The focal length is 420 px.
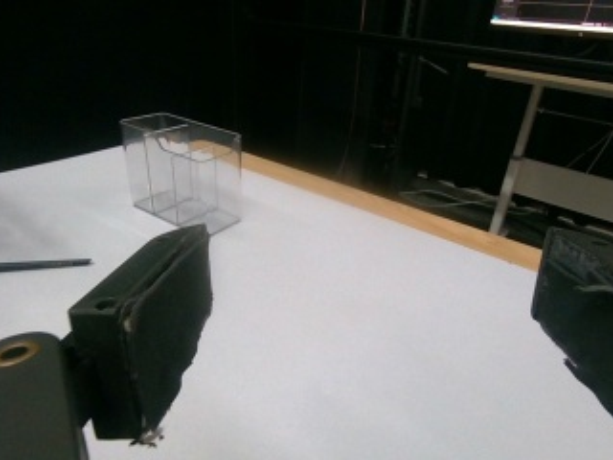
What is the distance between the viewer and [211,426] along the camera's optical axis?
25.5cm

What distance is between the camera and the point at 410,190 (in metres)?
2.200

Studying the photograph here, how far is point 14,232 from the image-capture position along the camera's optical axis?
0.437 metres

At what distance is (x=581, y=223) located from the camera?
191.4 cm

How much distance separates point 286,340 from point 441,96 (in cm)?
209.4

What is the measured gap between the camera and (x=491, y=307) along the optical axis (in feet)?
1.206

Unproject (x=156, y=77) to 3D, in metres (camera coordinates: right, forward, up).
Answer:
(-0.448, 1.270, 0.456)

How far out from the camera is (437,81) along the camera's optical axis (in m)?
2.085

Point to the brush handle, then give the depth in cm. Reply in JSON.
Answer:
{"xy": [12, 267], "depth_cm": 38.1}

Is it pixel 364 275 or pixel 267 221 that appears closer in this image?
pixel 364 275

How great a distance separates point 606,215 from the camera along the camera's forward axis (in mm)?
1460

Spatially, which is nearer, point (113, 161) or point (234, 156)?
point (234, 156)

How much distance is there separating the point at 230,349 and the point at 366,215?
0.885 ft

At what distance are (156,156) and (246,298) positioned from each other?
18.6 centimetres

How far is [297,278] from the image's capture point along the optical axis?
39.4 cm

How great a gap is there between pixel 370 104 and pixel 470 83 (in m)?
0.723

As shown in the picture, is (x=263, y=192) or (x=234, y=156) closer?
(x=234, y=156)

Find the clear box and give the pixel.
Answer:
(182, 173)

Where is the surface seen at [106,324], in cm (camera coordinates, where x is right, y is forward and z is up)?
(-3.0, 6.5, -1.4)
